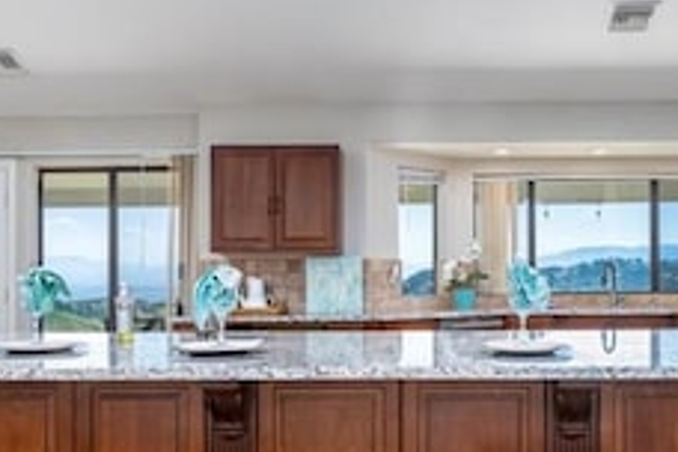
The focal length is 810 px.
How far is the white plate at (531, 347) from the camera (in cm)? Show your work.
Edge pixels: (483, 345), (571, 348)
True size: about 25.7 cm
Apparent size = sqrt((571 - 483)^2 + (348 - 345)^2) = 88 px
Distance from the camera = focal length * true size / apparent size = 810 * 25.7 / 88 = 236.6 cm
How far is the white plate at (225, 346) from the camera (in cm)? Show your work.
Edge pixels: (176, 347), (264, 347)
True size: about 26.6 cm
Apparent size = 264 - 176 = 88 px
Distance from the camera = focal length * true size / apparent size = 810 * 26.6 / 88 = 244.8 cm
